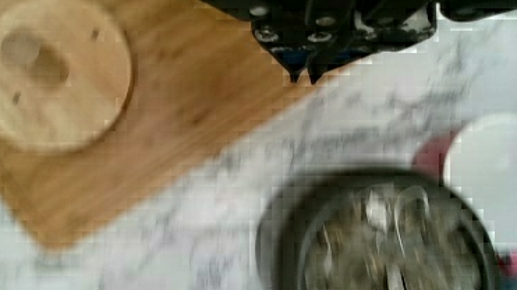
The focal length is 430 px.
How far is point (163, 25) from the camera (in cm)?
42.9
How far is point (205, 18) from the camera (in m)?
0.431
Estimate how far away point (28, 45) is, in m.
0.331
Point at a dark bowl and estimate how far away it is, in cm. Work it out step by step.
Position in the image: (280, 244)
Edge pixels: (278, 243), (489, 243)
Size in the image = 489 - 278 = 211 px
Actual size ≈ 14.5 cm
Distance = focal length · actual size / size in the image = 430 · 14.5 / 211 = 29.5 cm
